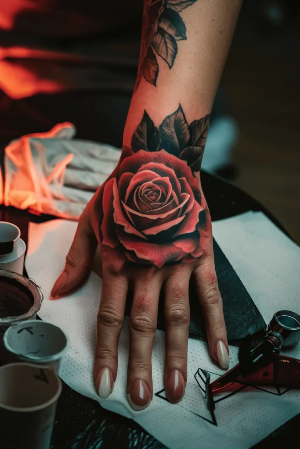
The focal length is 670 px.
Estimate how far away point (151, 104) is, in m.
0.615
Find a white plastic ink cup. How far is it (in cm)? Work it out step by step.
Location: (37, 343)
Opposite edges: (4, 334), (66, 351)
Apparent size = sqrt((66 - 4)^2 + (351 - 334)^2) = 64 px
Actual size ≈ 4.3 cm
Distance from the camera = focal length * actual size / apparent size = 670 * 4.3 / 64 = 45.0 cm
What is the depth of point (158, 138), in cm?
60.7
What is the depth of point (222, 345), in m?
0.552
